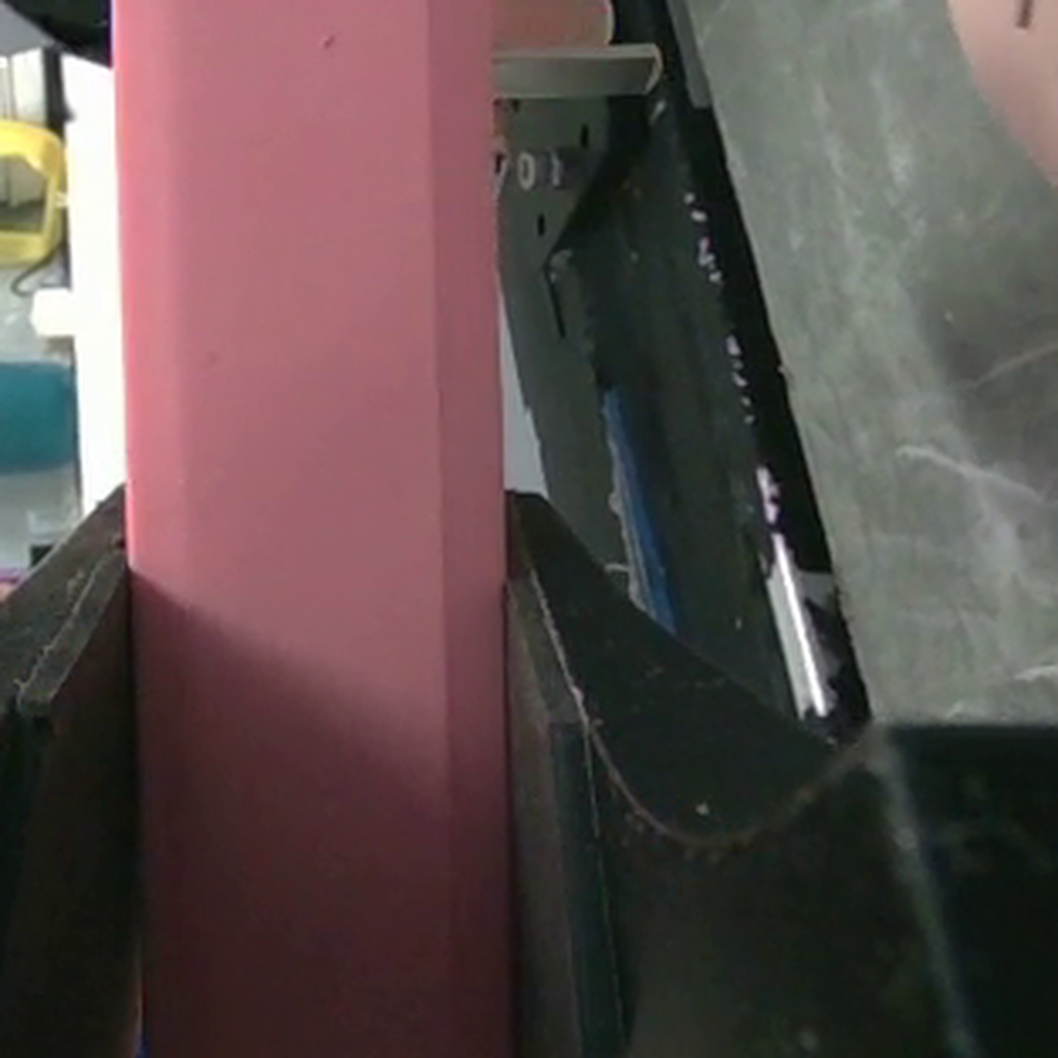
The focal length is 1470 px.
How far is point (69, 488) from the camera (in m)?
2.894
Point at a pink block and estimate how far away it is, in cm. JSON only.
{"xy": [302, 15], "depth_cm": 11.3}
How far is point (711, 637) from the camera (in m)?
0.312
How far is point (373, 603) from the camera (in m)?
0.113
